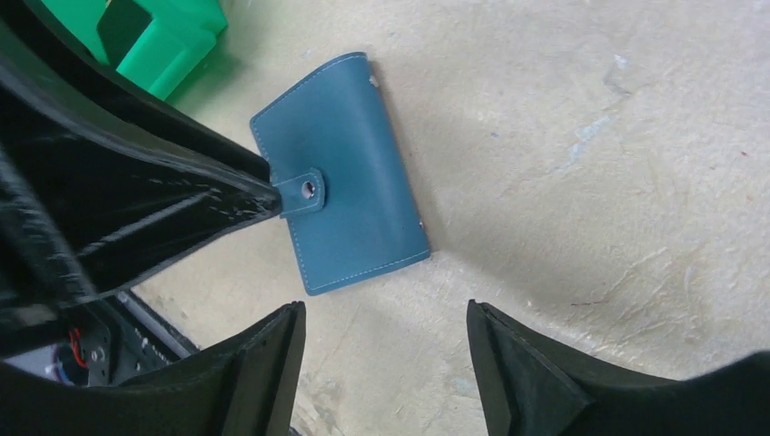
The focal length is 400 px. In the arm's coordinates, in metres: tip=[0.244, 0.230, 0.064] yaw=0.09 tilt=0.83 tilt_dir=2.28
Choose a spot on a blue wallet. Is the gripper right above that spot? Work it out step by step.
Blue wallet: pixel (327, 145)
Spot straight below the gripper: (446, 261)
Offset right in the picture: about -0.056 m
Offset up in the picture: about 0.056 m
Picture right, in the arm's axes = (cos(yaw), sin(yaw)) = (cos(0.09), sin(0.09)) = (0.996, 0.090)
Picture up, in the arm's axes = (-sin(yaw), cos(yaw)) = (-0.090, 0.996)
Move = offset right * picture right + offset up * picture up = -0.056 * (0.996, 0.090) + 0.056 * (-0.090, 0.996) = (-0.061, 0.051) m
Goal = tip + move = (0.244, 0.230) + (-0.061, 0.051) = (0.183, 0.281) m
Distance to move = sqrt((-0.061)^2 + 0.051^2) = 0.080 m
Lined up (within 0.02 m)? 0.080 >= 0.02, so no
